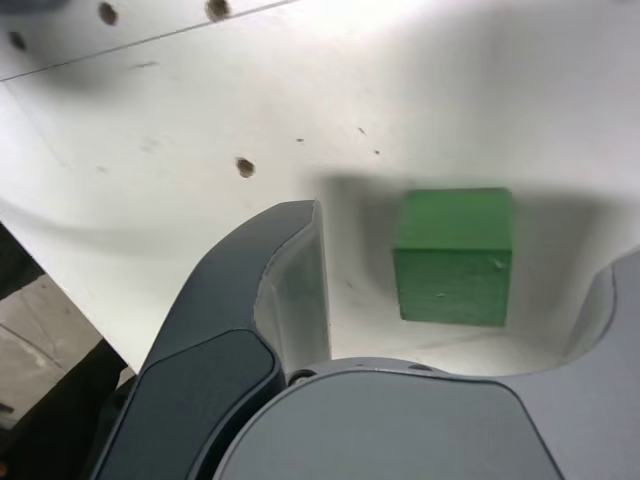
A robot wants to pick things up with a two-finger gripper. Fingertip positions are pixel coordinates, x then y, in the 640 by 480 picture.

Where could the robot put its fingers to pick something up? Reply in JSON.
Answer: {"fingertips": [[380, 238], [536, 240]]}

